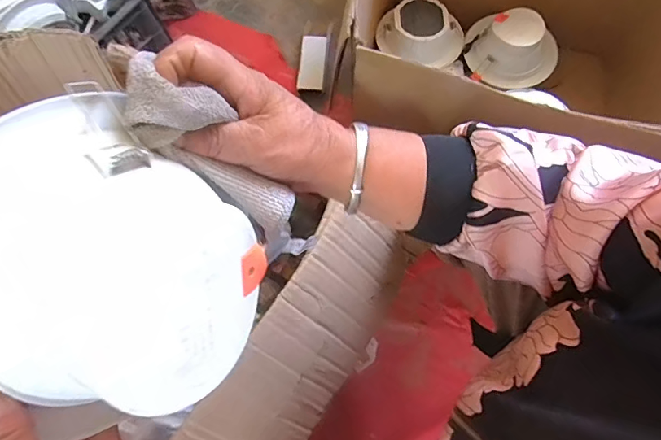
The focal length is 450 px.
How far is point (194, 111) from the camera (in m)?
0.240
